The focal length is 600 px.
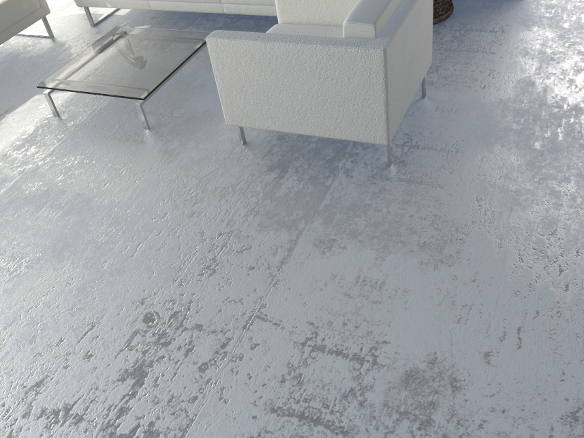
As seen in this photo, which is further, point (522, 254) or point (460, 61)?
point (460, 61)

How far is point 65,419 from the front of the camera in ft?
6.39

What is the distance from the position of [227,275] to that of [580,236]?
1341mm

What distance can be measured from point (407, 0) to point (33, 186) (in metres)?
1.96

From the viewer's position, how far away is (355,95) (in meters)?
2.47

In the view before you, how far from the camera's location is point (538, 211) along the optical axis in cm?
237

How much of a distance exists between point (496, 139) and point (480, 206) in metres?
0.48

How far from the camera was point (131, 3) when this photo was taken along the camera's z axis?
416 centimetres

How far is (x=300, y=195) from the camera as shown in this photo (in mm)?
2654

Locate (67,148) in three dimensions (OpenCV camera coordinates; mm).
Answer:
(-1185, -374, 3220)

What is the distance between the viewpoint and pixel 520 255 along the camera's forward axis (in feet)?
7.25

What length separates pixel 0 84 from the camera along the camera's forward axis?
3.93 metres

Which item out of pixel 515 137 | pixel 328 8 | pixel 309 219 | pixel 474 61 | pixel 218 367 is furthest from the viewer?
pixel 474 61

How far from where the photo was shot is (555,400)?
1.76 m

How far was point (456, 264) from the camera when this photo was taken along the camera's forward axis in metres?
2.22

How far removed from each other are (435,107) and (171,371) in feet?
6.07

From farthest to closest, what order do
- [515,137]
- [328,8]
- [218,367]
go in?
[328,8], [515,137], [218,367]

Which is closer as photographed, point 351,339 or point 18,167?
point 351,339

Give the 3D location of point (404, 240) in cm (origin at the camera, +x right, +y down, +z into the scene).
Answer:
(44, 8, 235)

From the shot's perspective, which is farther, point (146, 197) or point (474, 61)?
point (474, 61)

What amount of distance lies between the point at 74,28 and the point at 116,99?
51.0 inches

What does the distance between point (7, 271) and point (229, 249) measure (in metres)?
0.94

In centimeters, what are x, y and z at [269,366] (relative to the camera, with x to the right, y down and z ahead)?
(-7, 49, 199)
